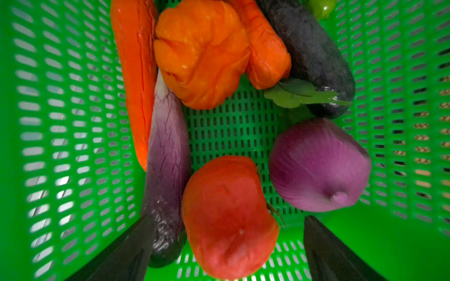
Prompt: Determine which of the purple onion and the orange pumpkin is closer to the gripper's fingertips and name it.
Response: The purple onion

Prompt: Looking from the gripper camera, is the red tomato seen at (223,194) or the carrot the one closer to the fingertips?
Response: The red tomato

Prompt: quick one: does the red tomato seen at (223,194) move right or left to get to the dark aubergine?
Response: Right

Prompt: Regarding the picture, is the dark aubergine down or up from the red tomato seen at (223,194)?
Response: Up

